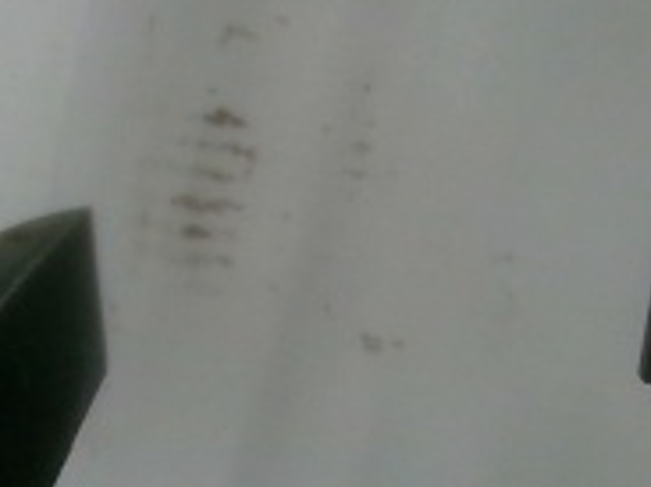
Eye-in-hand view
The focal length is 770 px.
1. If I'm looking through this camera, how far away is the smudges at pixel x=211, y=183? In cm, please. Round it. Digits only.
30
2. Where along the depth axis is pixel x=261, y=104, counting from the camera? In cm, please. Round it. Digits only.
29
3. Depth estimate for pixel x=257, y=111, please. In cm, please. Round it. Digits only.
29
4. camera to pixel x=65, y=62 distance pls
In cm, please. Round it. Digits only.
30
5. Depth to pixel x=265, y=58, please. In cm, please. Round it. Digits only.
29
